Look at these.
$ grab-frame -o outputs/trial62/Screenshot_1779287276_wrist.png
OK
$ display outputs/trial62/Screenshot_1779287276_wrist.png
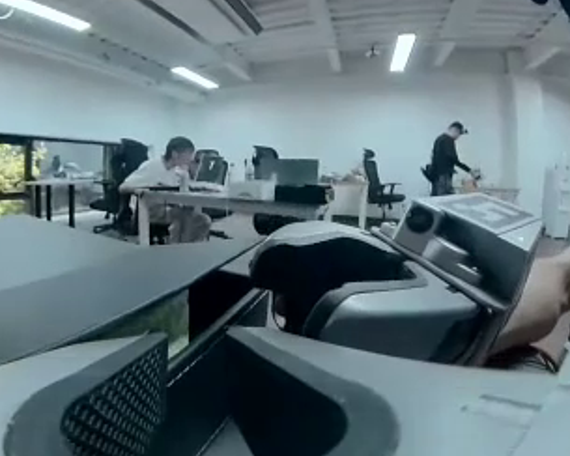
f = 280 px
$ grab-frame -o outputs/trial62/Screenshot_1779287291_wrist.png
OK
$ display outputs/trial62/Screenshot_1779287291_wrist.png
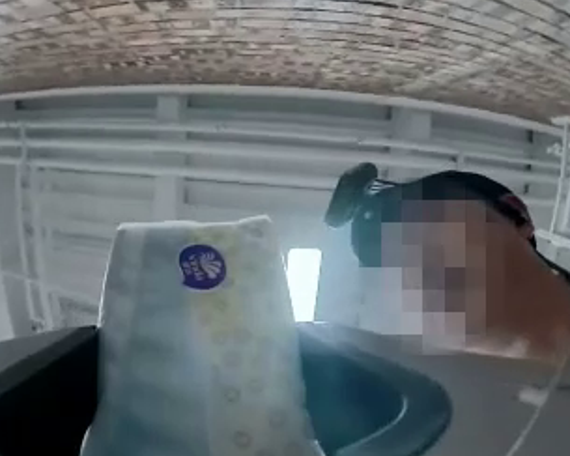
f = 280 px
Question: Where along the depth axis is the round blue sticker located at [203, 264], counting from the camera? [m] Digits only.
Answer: 0.10

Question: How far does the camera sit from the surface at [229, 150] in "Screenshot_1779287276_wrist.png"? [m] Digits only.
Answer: 4.70

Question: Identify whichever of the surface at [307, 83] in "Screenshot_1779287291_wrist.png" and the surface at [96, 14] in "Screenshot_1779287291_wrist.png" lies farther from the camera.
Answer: surface at [307, 83] in "Screenshot_1779287291_wrist.png"

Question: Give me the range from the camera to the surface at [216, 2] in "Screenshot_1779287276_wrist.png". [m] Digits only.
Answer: 2.31

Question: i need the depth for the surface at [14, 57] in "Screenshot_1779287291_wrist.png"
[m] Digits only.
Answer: 0.58

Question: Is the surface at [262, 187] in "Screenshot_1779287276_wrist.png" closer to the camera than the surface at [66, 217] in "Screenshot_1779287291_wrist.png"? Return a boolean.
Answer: true

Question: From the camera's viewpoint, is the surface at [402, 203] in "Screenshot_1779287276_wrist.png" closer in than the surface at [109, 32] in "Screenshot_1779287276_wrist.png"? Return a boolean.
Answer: false

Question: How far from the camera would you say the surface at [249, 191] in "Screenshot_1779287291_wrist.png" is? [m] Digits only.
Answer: 2.14

